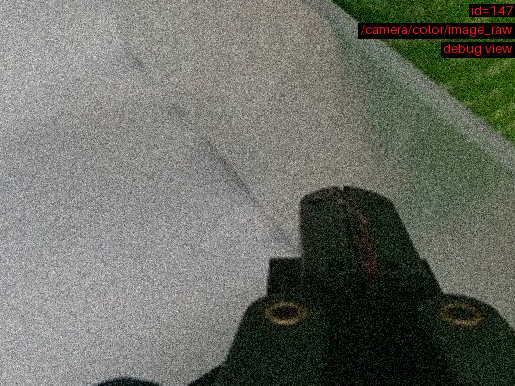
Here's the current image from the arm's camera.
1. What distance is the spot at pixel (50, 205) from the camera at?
About 18.1 cm
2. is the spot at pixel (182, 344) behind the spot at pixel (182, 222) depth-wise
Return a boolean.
False
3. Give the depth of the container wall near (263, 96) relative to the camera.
About 14.6 cm
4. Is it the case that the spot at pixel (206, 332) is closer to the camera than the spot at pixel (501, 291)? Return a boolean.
False
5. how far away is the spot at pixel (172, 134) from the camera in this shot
About 20.7 cm
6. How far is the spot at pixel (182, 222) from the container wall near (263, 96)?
About 5.7 cm
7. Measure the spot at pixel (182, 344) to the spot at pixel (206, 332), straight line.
About 0.8 cm
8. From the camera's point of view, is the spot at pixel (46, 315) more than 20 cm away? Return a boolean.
False
